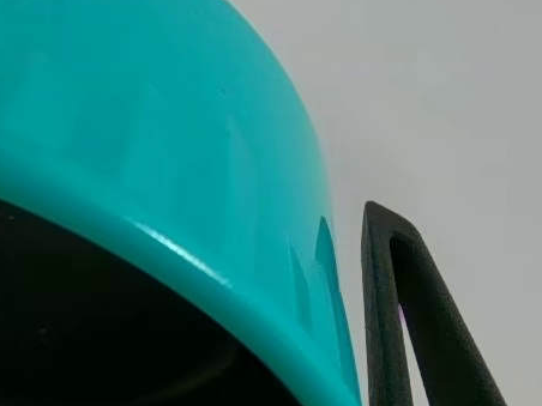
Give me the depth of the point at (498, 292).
22.4 cm.

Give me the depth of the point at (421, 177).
22.2 cm.

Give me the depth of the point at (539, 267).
21.8 cm.

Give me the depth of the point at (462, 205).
22.0 cm.

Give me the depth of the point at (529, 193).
21.3 cm.

